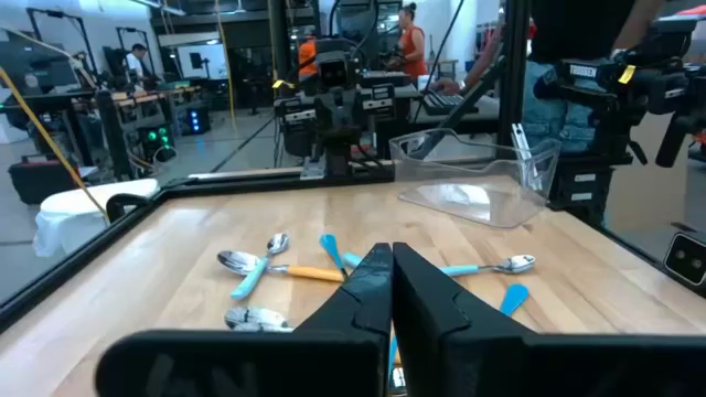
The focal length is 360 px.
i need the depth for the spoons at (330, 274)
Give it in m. Roughly 0.432 meters.
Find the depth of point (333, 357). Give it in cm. Roughly 3.5 centimeters.
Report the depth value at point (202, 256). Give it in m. Roughly 0.507 meters.
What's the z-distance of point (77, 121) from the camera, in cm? Roughly 347.6 centimeters.
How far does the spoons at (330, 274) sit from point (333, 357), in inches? Roughly 15.9 inches.
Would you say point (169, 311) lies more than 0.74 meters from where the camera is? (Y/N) N.
